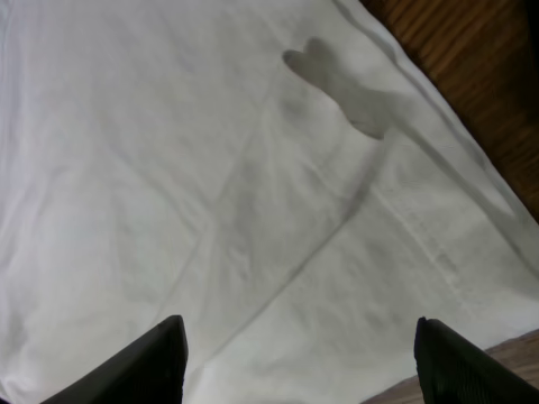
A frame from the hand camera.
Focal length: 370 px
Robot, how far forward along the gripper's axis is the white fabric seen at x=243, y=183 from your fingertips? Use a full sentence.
Along where the gripper points, the separation between its tips and the white fabric seen at x=243, y=183 is 9.2 cm.

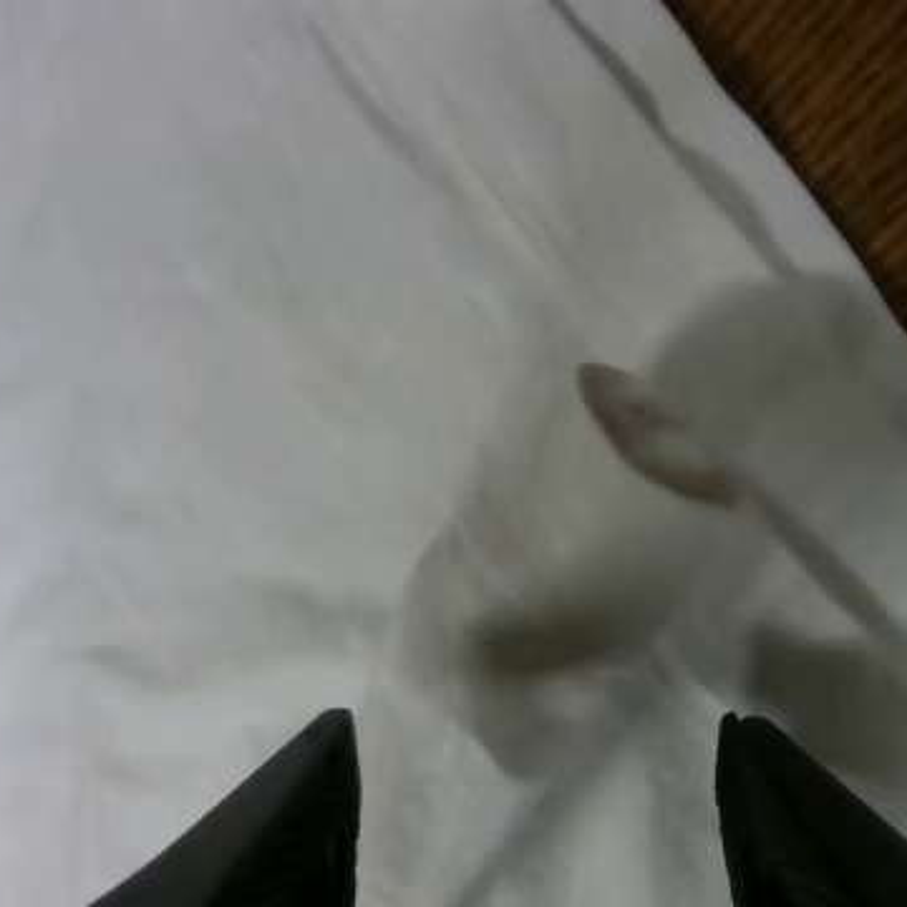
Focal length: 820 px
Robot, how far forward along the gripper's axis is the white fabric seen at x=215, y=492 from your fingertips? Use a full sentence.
Along where the gripper points, the separation between its tips and the white fabric seen at x=215, y=492 is 7.1 cm.

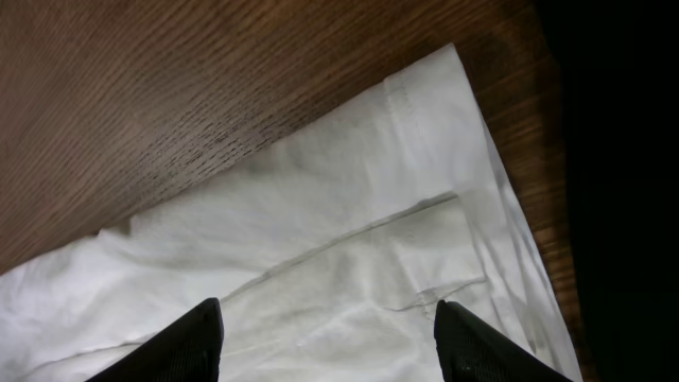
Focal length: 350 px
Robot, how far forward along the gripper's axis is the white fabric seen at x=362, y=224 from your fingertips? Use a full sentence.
Along where the gripper points, the separation between its tips and the white fabric seen at x=362, y=224 is 4.8 cm.

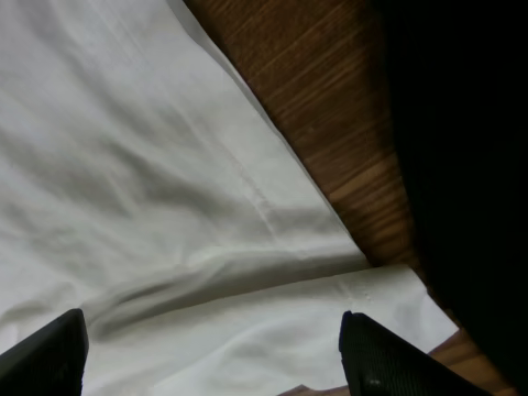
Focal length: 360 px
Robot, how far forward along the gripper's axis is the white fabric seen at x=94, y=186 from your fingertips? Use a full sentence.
Along where the gripper points, the separation between its tips and the white fabric seen at x=94, y=186 is 8.5 cm.

